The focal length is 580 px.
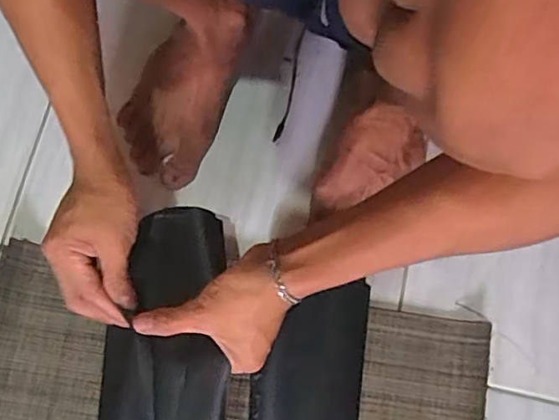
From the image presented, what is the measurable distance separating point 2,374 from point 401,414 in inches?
14.71

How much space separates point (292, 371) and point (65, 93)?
31.0cm

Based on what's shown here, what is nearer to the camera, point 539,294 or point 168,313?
point 168,313

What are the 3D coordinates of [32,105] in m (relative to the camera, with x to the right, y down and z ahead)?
(-0.271, -0.114, 0.614)

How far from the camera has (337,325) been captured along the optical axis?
1.763ft

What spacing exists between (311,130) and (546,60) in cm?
45.2

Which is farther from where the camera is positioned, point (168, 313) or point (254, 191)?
point (254, 191)

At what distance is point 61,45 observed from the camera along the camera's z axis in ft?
1.40

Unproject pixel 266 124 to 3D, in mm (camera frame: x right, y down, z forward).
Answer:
(-18, -90, 635)

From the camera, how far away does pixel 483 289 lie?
595 mm

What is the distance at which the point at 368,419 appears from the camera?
54.4 centimetres

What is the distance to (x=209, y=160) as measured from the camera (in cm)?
61.2

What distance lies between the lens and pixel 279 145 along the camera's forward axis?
2.052 ft

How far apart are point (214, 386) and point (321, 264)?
0.431 feet

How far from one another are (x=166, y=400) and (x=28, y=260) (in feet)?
0.71

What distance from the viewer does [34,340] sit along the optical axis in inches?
20.37

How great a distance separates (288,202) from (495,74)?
1.354 feet

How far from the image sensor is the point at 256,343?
432 millimetres

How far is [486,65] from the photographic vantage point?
0.20 metres

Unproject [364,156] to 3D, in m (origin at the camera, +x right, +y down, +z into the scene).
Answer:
(0.077, -0.049, 0.571)
